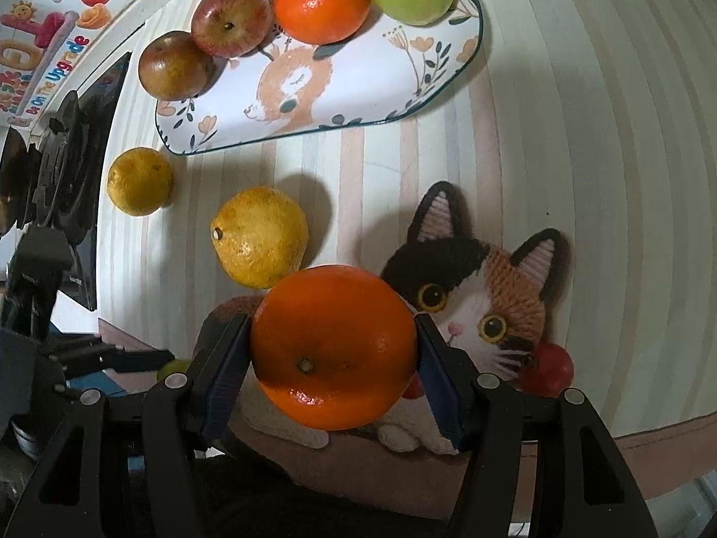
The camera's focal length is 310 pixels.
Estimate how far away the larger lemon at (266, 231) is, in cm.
17.1
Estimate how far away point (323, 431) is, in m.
0.190
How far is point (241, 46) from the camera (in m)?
0.201
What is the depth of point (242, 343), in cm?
9.6
